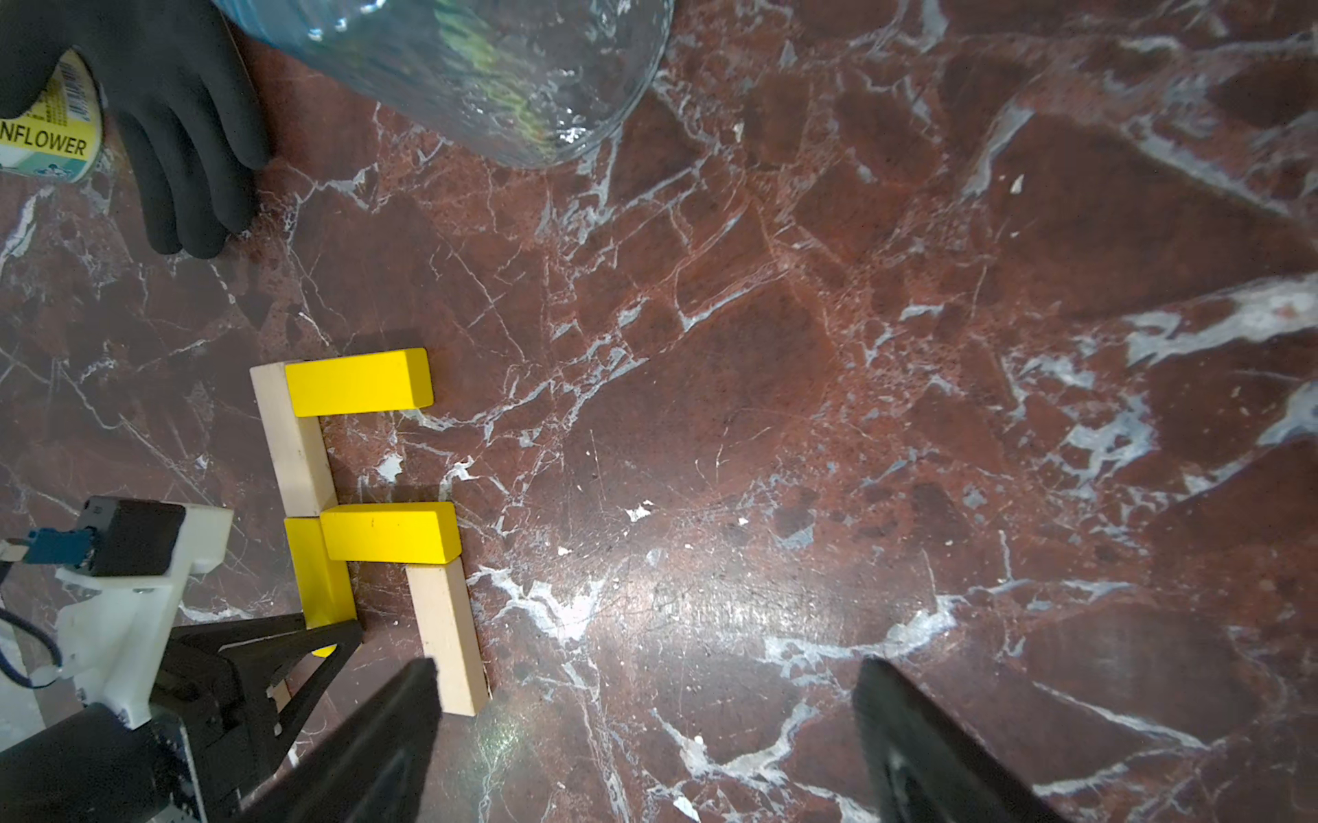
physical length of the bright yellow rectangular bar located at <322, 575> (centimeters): 6.6
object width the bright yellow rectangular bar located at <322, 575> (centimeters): 3.4
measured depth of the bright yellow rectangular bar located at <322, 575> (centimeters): 29.3
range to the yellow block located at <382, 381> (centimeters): 25.1
